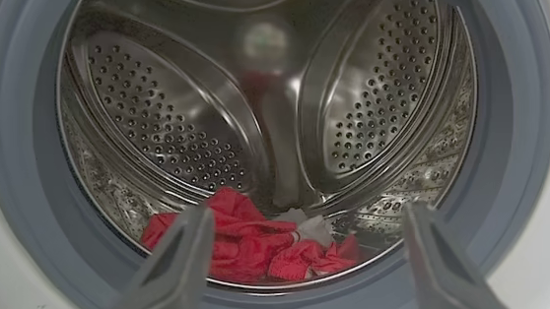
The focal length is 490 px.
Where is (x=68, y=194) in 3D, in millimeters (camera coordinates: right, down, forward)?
(-142, 28, 345)

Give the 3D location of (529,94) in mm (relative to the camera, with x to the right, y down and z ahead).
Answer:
(151, -36, 277)

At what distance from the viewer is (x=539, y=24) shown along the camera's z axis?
0.261 m

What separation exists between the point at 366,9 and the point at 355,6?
0.052ft

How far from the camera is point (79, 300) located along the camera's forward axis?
0.328 metres

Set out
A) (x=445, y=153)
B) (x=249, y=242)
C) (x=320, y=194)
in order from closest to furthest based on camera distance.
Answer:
(x=249, y=242)
(x=445, y=153)
(x=320, y=194)

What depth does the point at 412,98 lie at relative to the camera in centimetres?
69.5

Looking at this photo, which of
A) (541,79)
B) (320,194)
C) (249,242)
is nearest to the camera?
(541,79)

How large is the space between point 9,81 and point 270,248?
29.1 centimetres

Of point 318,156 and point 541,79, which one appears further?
point 318,156

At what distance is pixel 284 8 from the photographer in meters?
0.633

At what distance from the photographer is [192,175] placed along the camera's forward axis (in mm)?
731

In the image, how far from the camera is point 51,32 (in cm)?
26.5

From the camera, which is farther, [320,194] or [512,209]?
[320,194]

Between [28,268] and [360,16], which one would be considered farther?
[360,16]

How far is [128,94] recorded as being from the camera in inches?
27.19

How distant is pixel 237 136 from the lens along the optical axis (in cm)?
70.4

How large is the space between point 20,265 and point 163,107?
1.314 feet

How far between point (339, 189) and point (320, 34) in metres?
0.235

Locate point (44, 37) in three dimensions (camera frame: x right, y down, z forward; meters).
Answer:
(-0.119, -0.060, 0.265)

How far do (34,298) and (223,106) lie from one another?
15.59 inches

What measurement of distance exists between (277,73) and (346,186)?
0.675 ft

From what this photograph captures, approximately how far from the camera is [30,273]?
0.322 m
